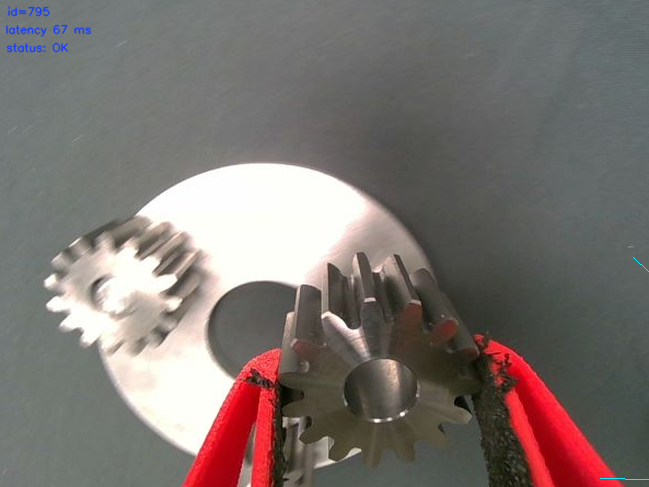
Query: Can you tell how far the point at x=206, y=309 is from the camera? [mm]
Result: Around 164mm.
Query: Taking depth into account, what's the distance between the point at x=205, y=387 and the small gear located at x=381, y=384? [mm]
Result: Around 111mm.
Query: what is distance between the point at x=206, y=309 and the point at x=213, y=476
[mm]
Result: Around 102mm.
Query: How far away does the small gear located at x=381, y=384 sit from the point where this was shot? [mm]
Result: Around 88mm.
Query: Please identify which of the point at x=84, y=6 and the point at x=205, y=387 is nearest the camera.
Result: The point at x=84, y=6.
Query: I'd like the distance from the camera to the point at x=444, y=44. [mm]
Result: Around 141mm.
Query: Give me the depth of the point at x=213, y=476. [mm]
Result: Around 66mm.
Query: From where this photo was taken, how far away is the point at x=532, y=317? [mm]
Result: Around 171mm.
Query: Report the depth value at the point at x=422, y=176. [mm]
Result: Around 155mm.
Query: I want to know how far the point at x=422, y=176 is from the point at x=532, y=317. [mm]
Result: Around 77mm.
